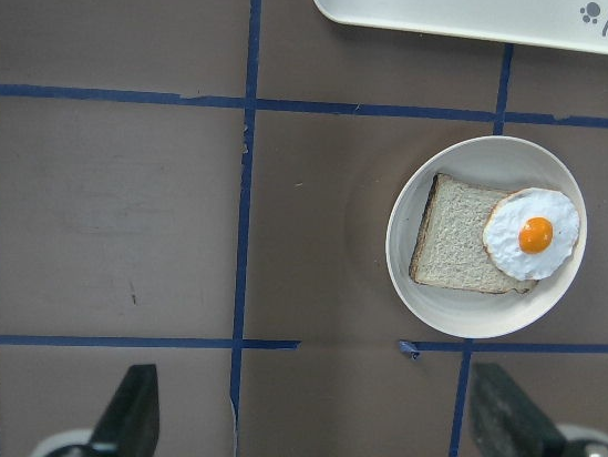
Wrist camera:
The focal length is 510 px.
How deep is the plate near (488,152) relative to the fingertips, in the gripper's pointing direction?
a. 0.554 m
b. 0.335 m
b.
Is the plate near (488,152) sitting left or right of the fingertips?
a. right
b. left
a.
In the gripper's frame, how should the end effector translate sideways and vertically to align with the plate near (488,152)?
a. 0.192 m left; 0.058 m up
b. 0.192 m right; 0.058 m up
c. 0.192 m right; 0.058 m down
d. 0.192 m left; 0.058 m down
b.
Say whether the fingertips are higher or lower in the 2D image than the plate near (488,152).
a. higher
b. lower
b.
